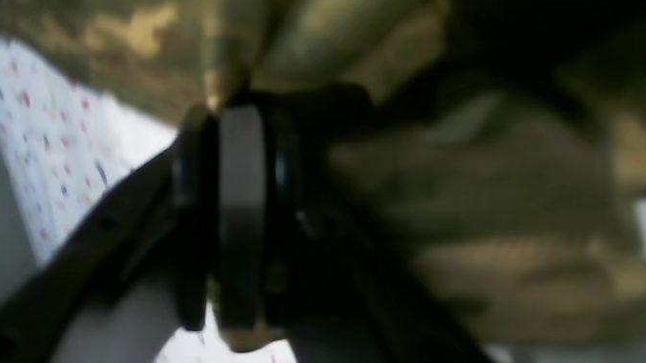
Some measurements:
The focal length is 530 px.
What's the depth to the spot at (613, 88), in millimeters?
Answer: 113 millimeters
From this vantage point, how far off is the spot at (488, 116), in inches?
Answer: 4.6 inches
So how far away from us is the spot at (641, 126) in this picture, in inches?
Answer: 4.4 inches
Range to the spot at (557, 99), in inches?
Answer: 4.6 inches
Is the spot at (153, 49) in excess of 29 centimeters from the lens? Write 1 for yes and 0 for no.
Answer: 0
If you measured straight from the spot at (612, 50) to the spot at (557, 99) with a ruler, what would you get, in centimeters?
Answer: 1.3 centimeters
